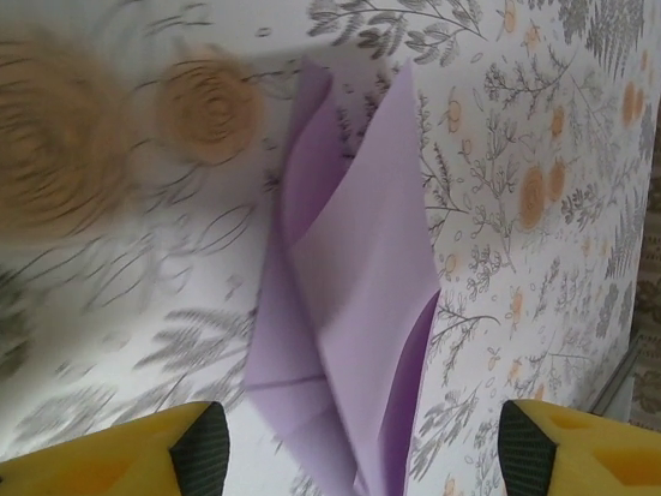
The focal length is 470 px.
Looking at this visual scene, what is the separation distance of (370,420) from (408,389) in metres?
0.03

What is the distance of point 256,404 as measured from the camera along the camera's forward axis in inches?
5.79

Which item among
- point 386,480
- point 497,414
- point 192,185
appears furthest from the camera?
point 497,414

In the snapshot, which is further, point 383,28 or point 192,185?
point 383,28

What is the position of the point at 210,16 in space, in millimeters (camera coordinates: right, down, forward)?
(-30, -58, 117)

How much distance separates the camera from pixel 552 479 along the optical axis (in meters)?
0.07

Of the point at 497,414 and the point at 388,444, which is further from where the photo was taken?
the point at 497,414

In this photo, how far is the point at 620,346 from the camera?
0.54 meters

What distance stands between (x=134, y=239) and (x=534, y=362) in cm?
30.2

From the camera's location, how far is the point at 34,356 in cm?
10.1

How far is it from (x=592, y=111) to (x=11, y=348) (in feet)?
1.23

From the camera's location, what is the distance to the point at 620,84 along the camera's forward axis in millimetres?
381

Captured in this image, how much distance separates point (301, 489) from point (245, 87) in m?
0.14

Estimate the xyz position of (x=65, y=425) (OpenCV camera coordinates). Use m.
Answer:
(-0.060, 0.040, 0.108)

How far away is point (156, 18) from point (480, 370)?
23.5cm

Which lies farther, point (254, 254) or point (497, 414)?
point (497, 414)

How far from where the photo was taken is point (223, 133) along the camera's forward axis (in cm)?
12.5

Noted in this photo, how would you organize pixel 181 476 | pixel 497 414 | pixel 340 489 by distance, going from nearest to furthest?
pixel 181 476 < pixel 340 489 < pixel 497 414

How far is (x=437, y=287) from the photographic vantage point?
0.21 m

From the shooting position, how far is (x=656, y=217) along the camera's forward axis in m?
0.58

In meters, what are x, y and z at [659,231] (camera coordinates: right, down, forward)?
(0.427, -0.022, 0.580)

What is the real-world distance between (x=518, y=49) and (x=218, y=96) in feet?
0.60

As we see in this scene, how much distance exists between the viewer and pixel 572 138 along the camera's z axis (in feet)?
1.04
